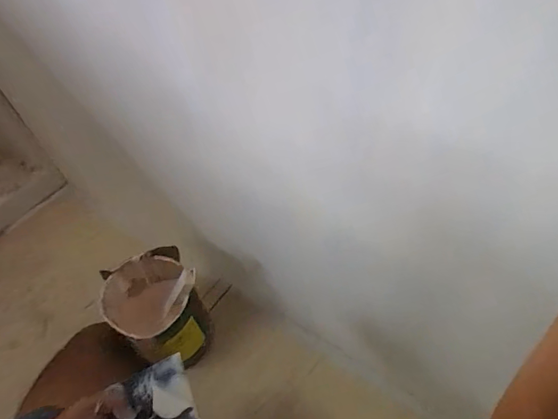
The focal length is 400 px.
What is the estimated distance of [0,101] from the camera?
3.678 feet

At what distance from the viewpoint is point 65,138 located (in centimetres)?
119.6

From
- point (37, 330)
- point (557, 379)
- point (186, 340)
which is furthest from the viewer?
point (37, 330)

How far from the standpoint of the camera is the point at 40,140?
121.4cm

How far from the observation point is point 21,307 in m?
1.041

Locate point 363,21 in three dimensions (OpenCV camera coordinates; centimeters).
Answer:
(12.4, -27.5, 57.3)

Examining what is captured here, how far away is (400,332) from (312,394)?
235 millimetres

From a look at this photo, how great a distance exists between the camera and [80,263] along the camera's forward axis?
44.32 inches

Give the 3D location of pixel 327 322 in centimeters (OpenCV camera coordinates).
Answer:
(11.4, 26.3, 92.0)

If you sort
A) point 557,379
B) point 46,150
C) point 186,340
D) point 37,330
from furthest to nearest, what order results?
point 46,150
point 37,330
point 186,340
point 557,379

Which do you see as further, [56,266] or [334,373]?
[56,266]

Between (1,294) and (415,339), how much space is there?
3.352ft

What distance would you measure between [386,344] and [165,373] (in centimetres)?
51.6

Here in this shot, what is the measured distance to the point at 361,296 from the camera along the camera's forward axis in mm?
898

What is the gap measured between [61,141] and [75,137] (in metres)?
0.058

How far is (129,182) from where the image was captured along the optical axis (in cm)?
132.1

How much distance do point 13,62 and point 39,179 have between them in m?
0.399

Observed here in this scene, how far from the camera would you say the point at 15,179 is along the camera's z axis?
1268 millimetres

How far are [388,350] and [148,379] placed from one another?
53.0 centimetres

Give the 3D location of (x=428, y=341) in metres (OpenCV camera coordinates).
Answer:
(0.323, 0.283, 0.832)

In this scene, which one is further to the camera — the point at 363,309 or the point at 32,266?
the point at 32,266

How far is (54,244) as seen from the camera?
1.183m

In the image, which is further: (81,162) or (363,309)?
(81,162)
